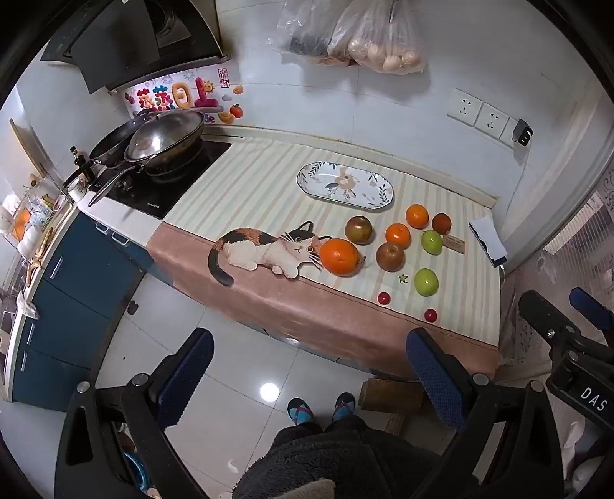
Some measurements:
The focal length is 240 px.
- Is it pixel <151, 380> or pixel <338, 327> that's closer to the camera?
= pixel <151, 380>
- Ranking pixel <440, 81> and pixel <215, 104> by distance from the camera, which comes out farther?
= pixel <215, 104>
- What depth does the camera see pixel <206, 205> at? [metres] A rough figure will do. Digits only.
= 0.61
- Pixel <316, 155> vs pixel <451, 418>: is the first one nearer the camera?
= no
